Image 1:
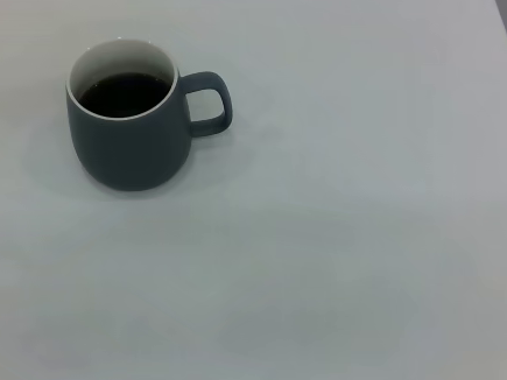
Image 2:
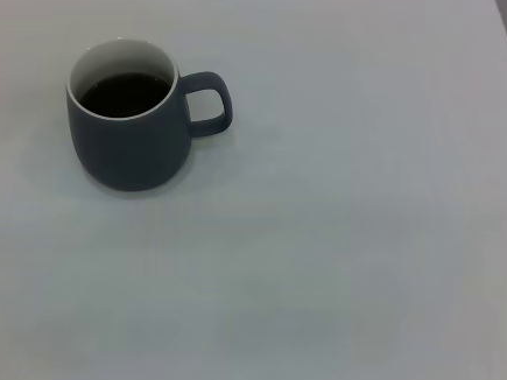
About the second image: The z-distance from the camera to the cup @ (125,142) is 52 centimeters.
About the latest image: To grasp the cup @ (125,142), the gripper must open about 10 centimeters.
